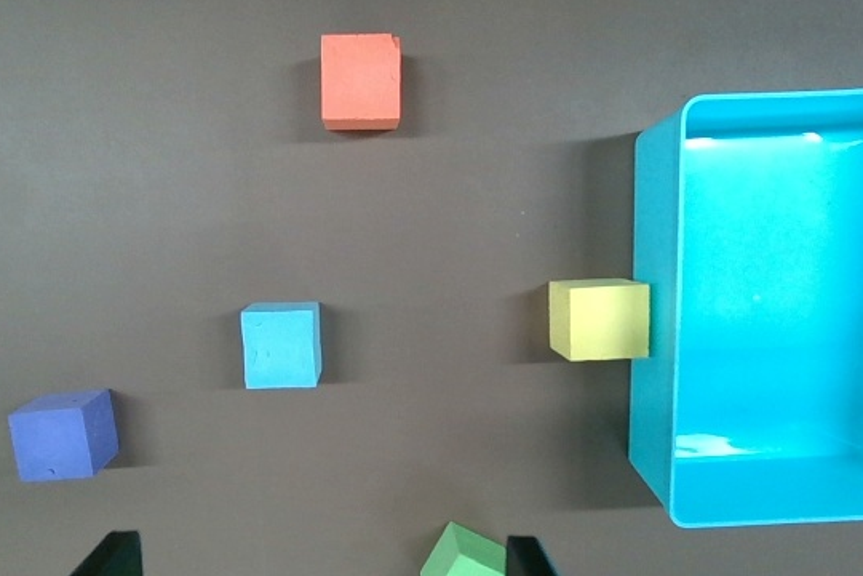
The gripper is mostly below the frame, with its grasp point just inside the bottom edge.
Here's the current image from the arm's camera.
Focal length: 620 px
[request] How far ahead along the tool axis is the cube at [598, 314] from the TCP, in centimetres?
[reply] 32.7
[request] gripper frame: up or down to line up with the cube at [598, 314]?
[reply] up
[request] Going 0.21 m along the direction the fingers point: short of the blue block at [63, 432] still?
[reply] Yes.
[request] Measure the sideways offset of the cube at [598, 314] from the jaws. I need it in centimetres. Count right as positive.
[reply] +19.4
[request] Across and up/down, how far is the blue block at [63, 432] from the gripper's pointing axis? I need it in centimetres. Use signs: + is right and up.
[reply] -23.7, -6.8
